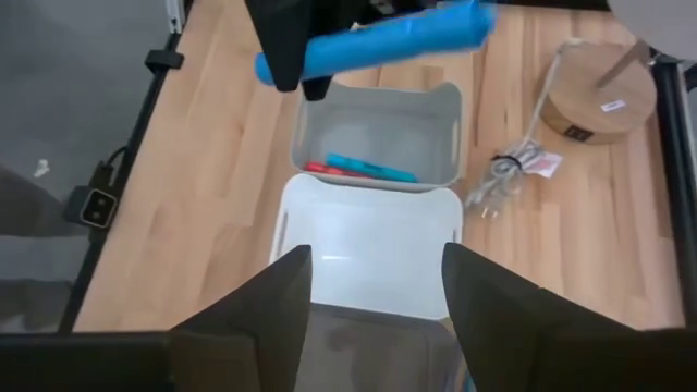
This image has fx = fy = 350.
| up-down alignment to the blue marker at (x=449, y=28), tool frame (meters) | 0.07 up |
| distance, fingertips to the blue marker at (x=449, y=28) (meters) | 0.09 |
